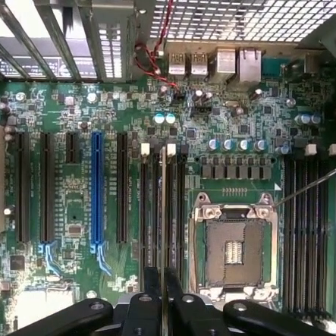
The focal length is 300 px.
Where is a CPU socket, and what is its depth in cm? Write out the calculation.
Pixel: (233, 247)
Endpoints: (189, 247), (277, 247)
Apparent size = 277 - 189 = 88 px
True size ~ 7.7 cm
Depth = focal length * true size / apparent size = 300 * 7.7 / 88 = 26.2 cm
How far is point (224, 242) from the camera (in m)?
0.253
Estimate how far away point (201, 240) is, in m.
0.253
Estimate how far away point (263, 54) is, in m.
0.232
